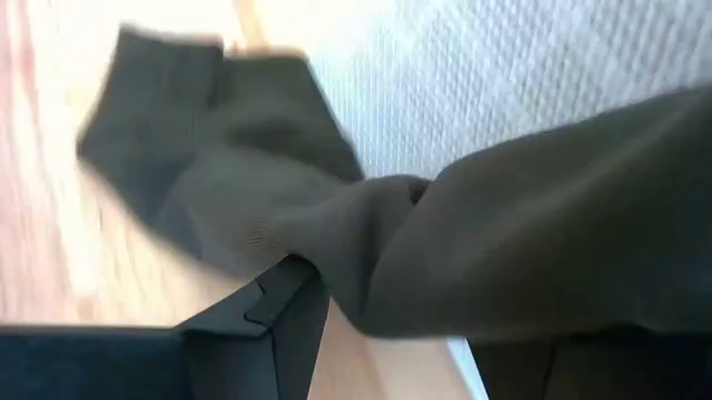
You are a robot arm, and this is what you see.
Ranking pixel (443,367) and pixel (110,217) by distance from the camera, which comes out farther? pixel (443,367)
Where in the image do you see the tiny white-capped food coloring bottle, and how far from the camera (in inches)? This photo doesn't show any tiny white-capped food coloring bottle.
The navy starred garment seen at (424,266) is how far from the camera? I can't find the navy starred garment in this picture.
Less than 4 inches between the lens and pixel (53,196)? no
